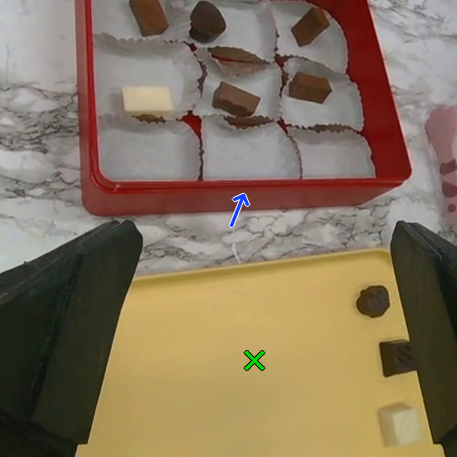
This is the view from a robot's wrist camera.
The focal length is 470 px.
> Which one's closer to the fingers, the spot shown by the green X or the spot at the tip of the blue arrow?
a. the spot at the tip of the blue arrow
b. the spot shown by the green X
a
